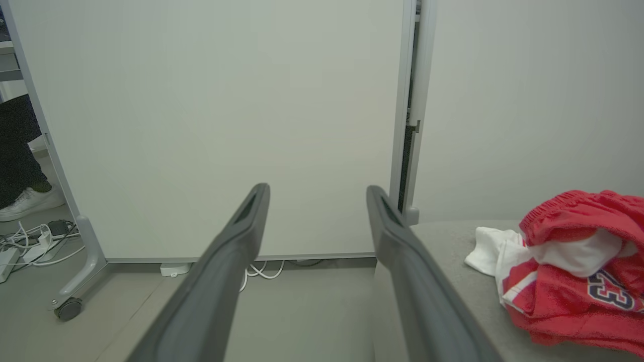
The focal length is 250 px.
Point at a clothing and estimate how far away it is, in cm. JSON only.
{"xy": [578, 281], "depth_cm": 20.8}
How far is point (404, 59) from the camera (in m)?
0.595
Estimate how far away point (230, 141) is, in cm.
66.8
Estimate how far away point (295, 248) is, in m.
0.802
